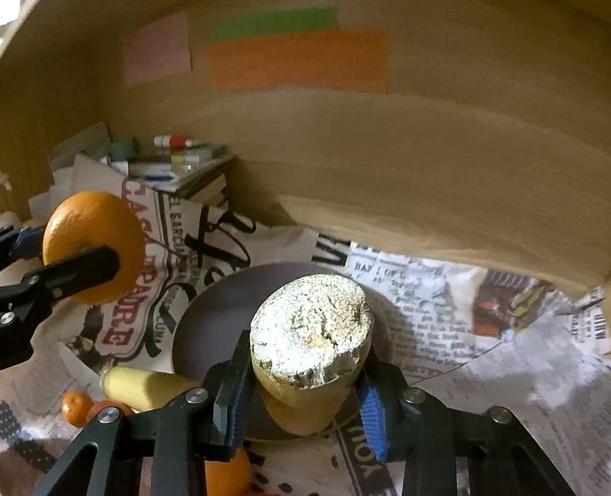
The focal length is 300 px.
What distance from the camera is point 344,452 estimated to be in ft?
0.590

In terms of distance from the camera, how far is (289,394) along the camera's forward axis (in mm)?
86

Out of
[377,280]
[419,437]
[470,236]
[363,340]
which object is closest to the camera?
[419,437]

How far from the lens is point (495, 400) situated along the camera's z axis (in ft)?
0.648

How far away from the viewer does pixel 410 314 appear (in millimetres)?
301

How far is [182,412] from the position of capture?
2.61 inches

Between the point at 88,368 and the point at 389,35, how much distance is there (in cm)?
43.8

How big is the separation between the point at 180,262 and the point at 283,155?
0.173 m

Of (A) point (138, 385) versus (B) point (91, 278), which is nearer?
(B) point (91, 278)

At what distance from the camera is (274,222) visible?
39.8cm

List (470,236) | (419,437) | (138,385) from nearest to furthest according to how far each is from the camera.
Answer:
(419,437) → (138,385) → (470,236)

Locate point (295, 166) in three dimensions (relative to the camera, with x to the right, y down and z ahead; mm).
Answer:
(-11, -96, 340)

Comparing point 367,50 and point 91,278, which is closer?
point 91,278

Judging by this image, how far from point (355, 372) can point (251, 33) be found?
0.331 meters

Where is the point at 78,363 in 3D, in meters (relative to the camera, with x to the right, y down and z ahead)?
(-0.241, 0.118, 0.228)

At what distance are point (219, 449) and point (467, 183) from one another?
301 mm

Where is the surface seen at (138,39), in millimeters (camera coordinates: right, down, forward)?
(-237, -307, 300)

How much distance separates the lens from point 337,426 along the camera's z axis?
0.599ft

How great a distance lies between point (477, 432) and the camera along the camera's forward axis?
60mm

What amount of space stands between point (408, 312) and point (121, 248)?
0.277 metres

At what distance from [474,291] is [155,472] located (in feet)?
1.145

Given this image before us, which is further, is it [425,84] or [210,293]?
[210,293]

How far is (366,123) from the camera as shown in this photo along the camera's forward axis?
278 mm
